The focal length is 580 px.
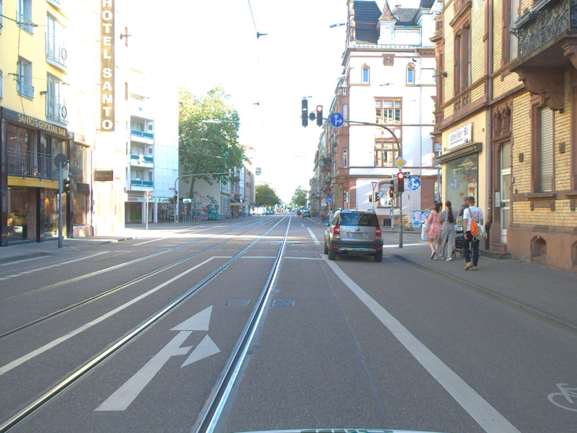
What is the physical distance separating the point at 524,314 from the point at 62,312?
22.8 ft

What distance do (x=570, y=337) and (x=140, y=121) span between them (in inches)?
2721

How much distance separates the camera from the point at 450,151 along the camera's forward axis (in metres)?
22.1

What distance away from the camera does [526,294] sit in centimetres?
1060

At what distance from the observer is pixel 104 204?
37237mm

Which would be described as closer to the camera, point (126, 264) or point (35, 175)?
point (126, 264)

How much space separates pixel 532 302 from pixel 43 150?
988 inches

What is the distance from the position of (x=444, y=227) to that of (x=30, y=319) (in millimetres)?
12641

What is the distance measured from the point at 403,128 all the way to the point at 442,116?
3480 centimetres

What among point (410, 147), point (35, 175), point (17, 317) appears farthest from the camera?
point (410, 147)

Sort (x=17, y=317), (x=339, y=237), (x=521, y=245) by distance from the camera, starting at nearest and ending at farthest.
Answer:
(x=17, y=317), (x=521, y=245), (x=339, y=237)

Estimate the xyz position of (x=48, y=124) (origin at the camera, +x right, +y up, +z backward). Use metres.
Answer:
(-11.20, 4.11, -27.77)

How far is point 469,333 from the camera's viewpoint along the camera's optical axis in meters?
7.22

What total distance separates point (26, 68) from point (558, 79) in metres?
22.1

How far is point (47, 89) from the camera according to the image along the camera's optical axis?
2815 cm

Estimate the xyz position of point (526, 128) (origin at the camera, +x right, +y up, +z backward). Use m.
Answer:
(6.47, 2.27, -15.54)

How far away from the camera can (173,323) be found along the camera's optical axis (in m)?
7.51

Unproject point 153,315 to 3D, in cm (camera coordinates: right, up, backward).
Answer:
(-184, -130, -808)

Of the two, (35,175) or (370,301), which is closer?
(370,301)

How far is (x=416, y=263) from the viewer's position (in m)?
17.6

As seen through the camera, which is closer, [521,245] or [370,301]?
[370,301]

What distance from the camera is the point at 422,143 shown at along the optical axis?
57.8m

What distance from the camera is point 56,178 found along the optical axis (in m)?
27.9
